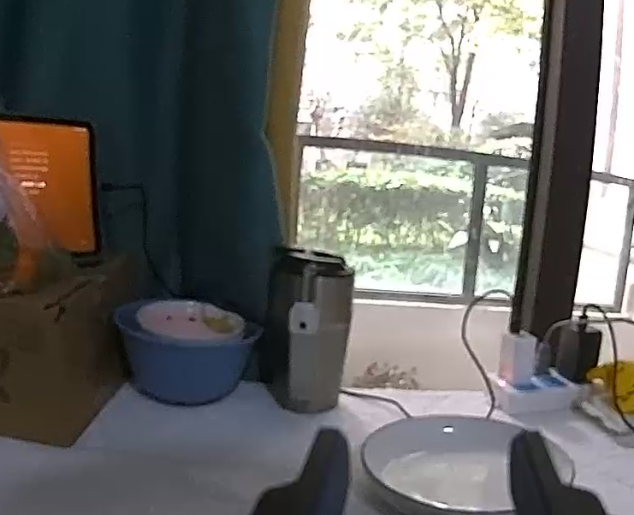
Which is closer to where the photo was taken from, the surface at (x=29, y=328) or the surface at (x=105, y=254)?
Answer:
the surface at (x=29, y=328)
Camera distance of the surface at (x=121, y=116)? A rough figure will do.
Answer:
610 mm
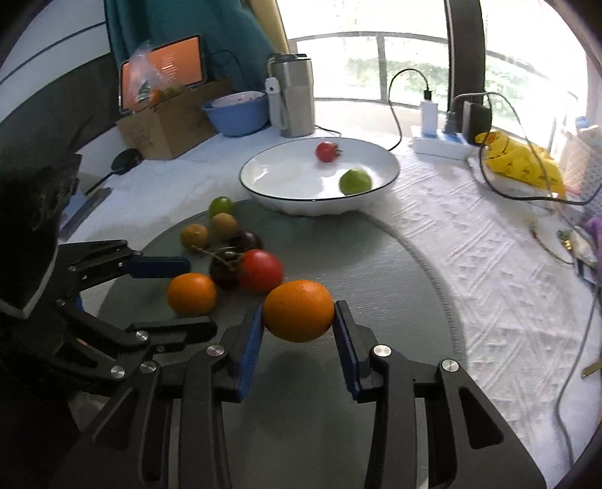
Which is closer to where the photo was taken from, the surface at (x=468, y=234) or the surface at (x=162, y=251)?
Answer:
the surface at (x=468, y=234)
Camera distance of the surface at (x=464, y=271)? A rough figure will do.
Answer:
148 mm
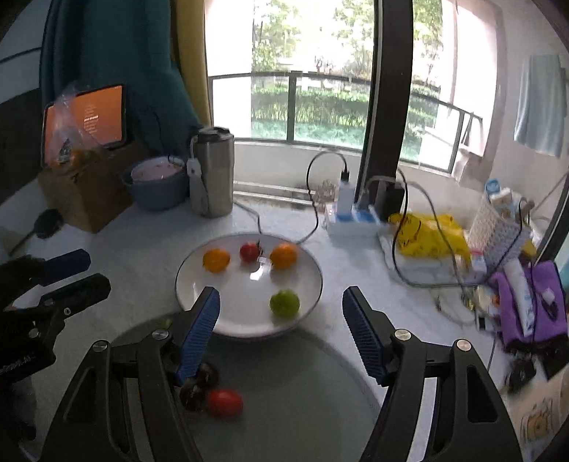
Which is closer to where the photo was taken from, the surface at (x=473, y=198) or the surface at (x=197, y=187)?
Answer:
the surface at (x=197, y=187)
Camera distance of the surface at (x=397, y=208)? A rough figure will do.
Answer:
360 mm
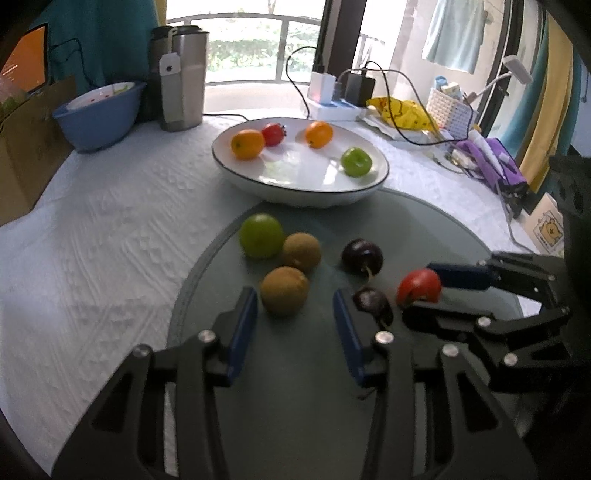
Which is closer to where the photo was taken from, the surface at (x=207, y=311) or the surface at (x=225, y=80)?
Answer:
the surface at (x=207, y=311)
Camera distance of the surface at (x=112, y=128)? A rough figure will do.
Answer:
212 mm
